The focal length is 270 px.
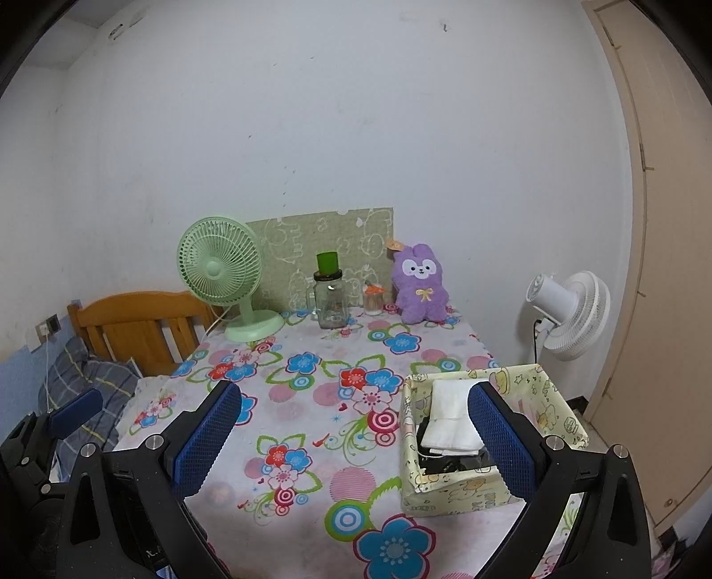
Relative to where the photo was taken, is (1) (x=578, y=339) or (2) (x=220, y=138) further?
(2) (x=220, y=138)

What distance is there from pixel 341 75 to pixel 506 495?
949 millimetres

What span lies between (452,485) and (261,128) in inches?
34.21

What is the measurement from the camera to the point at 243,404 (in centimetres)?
44.4

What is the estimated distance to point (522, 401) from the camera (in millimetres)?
322

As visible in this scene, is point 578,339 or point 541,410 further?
point 578,339

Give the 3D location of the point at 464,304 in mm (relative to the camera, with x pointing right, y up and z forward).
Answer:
(353, 2, 829)

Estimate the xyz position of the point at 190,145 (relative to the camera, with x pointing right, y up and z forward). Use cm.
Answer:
(-50.9, 49.6, 63.5)

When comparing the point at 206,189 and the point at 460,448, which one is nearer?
the point at 460,448

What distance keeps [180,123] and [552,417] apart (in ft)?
3.699

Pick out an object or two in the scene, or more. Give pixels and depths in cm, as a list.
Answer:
- patterned fabric box (454, 489): 19.6 cm

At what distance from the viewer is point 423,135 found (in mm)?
645

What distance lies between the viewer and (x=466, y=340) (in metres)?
0.579

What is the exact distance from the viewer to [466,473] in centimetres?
19.0

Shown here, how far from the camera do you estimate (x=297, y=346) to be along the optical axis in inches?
24.83

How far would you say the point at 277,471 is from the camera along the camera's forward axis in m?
0.310

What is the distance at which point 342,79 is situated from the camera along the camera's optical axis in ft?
1.901

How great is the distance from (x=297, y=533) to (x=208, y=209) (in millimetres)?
828
